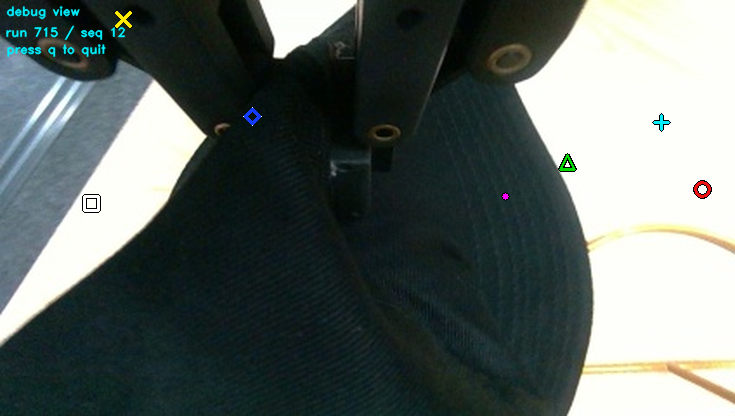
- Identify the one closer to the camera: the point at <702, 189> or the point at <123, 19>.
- The point at <123, 19>.
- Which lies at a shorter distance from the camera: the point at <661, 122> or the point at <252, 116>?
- The point at <252, 116>.
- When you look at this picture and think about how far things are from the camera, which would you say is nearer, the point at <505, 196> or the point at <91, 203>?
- The point at <505, 196>.
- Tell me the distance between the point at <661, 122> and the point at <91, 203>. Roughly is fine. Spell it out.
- Three hundred sixty-eight millimetres.
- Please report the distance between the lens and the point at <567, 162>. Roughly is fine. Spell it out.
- Two hundred twenty-seven millimetres.
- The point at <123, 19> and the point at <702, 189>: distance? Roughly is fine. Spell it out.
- Two hundred eighty-four millimetres.
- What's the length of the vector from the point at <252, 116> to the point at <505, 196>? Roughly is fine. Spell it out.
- One hundred twenty-one millimetres.
